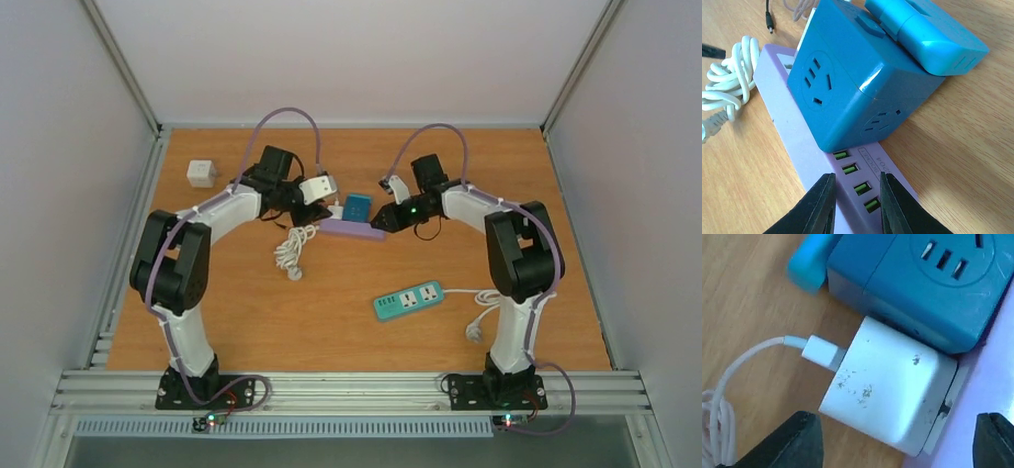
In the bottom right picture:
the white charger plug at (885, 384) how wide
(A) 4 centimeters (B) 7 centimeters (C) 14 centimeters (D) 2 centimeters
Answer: (A)
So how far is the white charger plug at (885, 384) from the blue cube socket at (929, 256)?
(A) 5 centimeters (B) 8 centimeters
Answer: (A)
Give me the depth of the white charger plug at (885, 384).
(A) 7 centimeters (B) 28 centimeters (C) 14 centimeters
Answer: (C)
